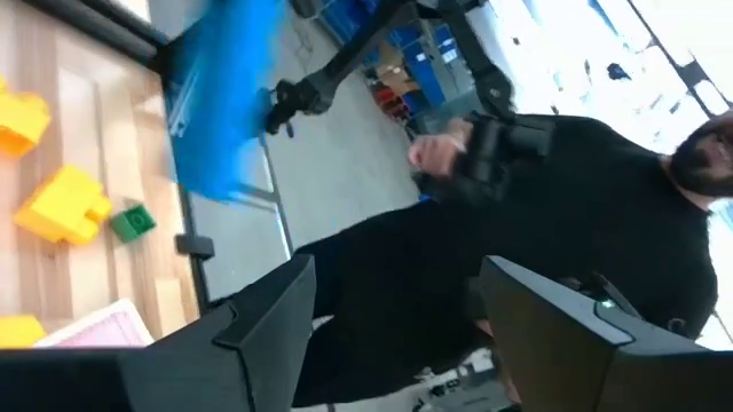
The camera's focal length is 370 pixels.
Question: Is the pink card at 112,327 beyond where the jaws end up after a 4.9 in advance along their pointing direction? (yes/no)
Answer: Yes

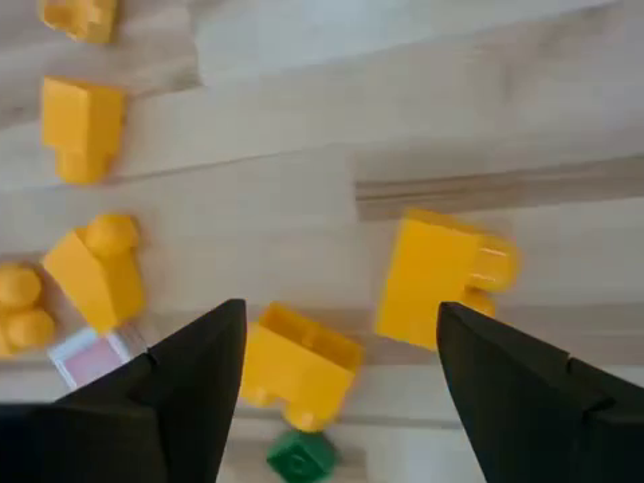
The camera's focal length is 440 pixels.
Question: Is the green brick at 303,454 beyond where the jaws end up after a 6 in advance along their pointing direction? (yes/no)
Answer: No

